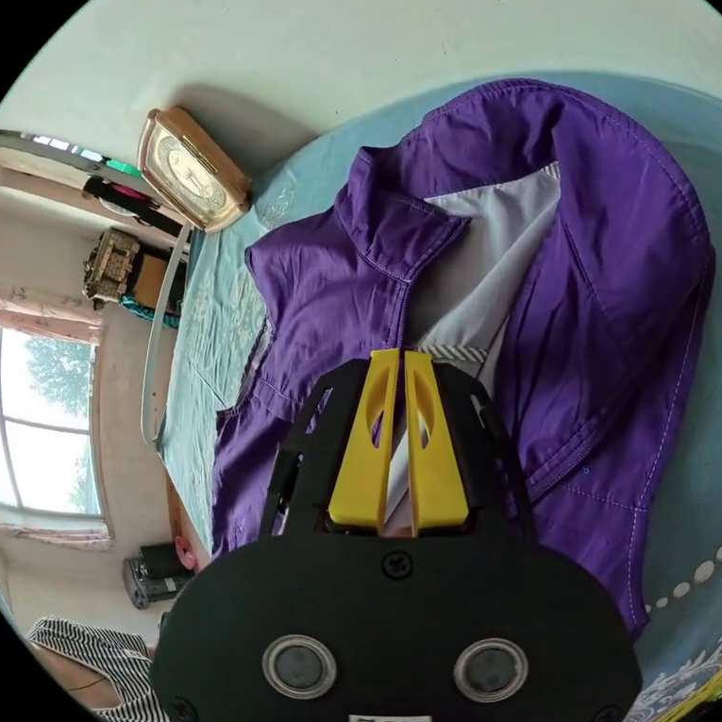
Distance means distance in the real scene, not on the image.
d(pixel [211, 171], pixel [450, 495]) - 55.8 cm
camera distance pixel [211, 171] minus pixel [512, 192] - 22.5 cm
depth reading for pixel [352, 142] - 27.2 cm
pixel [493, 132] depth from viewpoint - 11.2 cm
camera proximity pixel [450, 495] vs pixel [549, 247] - pixel [450, 495]
